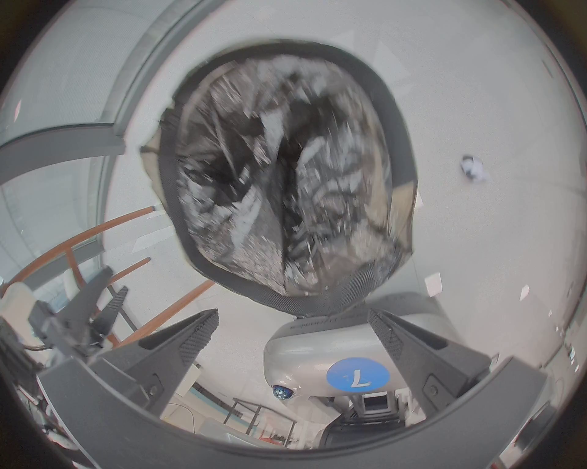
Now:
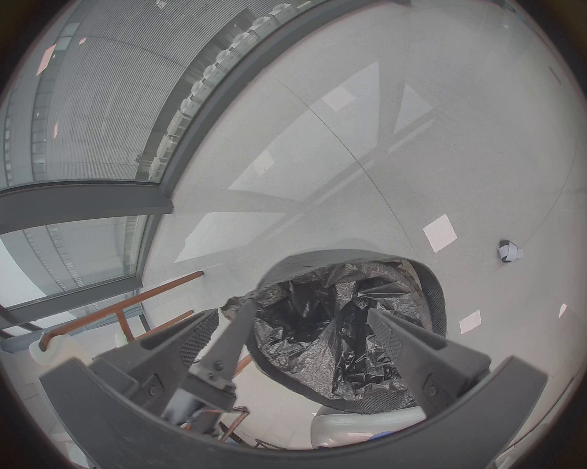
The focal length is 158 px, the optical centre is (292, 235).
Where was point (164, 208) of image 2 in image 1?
[118, 147]
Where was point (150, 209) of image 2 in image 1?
[103, 149]
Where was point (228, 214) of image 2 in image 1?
hidden
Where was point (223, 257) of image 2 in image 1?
hidden
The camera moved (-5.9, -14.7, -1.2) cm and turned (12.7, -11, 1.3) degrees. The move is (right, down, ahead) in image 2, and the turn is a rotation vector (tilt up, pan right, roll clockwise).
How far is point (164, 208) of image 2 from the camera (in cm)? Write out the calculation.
Match in image 1: (118, 147)
Lens distortion: too large to triangulate
Depth: about 67.5 cm
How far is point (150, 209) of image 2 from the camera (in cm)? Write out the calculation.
Match in image 1: (103, 149)
Lens distortion: too large to triangulate
Depth: about 61.2 cm
